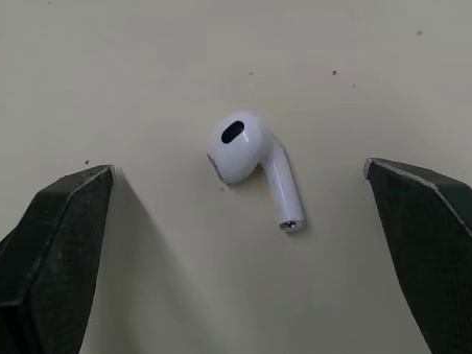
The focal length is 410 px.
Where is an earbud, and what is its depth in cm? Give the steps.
Pixel: (242, 144)
Endpoints: (219, 124), (304, 223)
Apparent size = √((304 - 219)² + (223 - 124)²) = 130 px
Actual size ≈ 3.3 cm
Depth = focal length · actual size / apparent size = 410 · 3.3 / 130 = 10.4 cm
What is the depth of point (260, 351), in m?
0.09
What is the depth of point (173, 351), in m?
0.09
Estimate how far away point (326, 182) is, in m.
0.10
